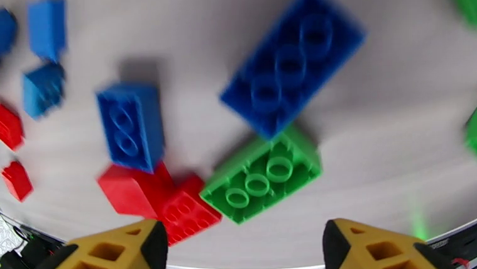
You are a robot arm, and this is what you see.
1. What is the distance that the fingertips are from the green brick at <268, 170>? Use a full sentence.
The separation between the fingertips and the green brick at <268, 170> measures 4 centimetres.
